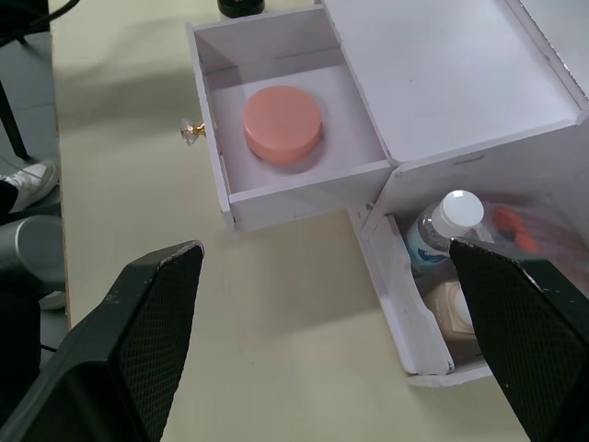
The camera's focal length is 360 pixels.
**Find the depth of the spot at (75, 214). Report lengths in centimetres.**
31.1 centimetres.

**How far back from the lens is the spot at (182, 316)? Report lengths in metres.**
0.084 metres.

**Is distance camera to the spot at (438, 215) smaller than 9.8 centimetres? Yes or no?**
No.

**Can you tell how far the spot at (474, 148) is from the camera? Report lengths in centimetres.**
20.6 centimetres.

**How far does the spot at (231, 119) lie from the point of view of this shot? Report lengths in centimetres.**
26.3 centimetres.

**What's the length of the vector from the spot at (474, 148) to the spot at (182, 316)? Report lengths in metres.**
0.187 metres.

